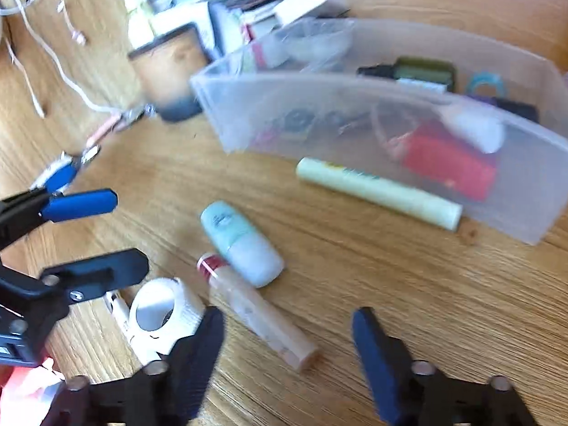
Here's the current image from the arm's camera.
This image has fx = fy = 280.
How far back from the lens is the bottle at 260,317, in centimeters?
The depth is 12.8 centimeters.

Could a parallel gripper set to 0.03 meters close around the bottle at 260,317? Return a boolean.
True

